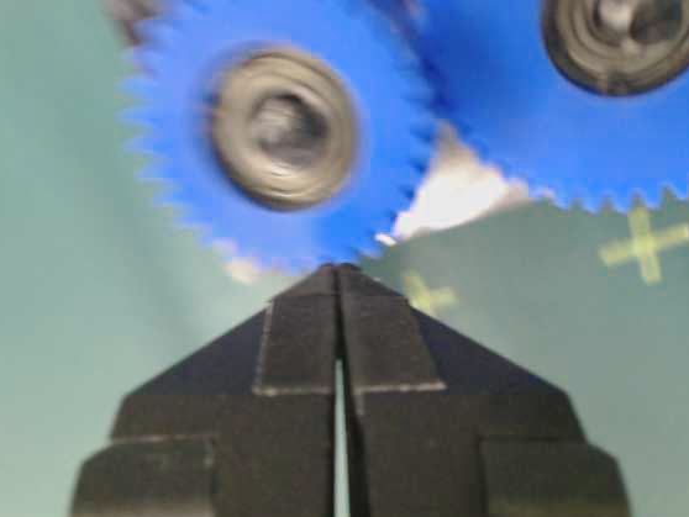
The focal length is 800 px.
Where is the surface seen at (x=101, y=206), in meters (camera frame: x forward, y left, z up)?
(0.262, 0.080, 0.017)

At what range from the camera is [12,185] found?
26.0 centimetres

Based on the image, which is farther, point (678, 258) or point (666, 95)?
point (678, 258)

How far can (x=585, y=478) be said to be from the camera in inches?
3.04

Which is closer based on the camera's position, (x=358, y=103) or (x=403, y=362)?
(x=403, y=362)

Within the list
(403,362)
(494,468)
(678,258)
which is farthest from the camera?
(678,258)

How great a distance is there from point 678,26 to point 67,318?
0.216 m

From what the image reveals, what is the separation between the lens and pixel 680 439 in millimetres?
291

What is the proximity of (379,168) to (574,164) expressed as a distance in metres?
0.044

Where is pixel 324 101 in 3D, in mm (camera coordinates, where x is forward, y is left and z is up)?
(165, 4, 32)

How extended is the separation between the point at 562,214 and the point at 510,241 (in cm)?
1.8

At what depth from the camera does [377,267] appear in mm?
266

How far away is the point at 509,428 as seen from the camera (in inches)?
3.27

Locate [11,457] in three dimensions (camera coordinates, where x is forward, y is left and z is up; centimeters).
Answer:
(31.4, 13.2, -7.9)

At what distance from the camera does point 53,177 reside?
0.258 meters

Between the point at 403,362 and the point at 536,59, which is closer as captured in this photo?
the point at 403,362

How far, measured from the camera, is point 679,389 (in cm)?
28.1

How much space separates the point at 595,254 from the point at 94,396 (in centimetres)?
18.6

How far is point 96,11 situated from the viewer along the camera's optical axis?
0.233m

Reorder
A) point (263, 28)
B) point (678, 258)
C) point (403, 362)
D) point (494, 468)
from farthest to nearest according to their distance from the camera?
1. point (678, 258)
2. point (263, 28)
3. point (403, 362)
4. point (494, 468)

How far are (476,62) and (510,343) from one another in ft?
0.431

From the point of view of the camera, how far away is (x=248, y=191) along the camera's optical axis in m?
0.175

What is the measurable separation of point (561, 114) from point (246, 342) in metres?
0.096
